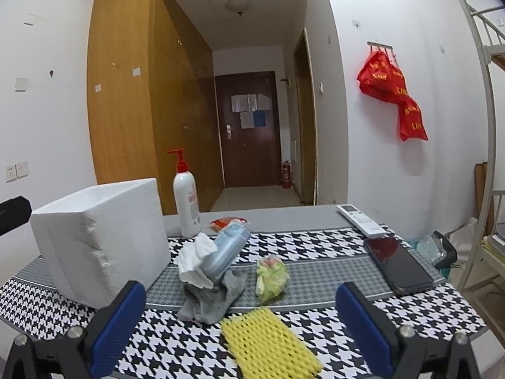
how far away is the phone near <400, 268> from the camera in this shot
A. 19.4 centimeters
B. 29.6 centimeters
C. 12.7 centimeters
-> B. 29.6 centimeters
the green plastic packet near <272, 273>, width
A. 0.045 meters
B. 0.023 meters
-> A. 0.045 meters
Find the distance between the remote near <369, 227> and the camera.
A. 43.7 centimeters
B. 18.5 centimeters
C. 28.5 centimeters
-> A. 43.7 centimeters
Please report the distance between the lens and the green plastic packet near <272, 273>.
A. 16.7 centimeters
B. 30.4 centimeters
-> B. 30.4 centimeters
